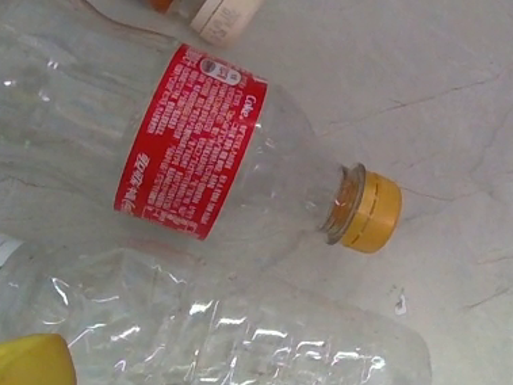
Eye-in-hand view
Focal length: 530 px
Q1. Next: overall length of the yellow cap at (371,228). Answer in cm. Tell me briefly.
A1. The object referred to as the yellow cap at (371,228) is roughly 2.8cm long.

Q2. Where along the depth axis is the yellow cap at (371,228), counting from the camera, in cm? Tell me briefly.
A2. The depth of the yellow cap at (371,228) is 19.1cm.

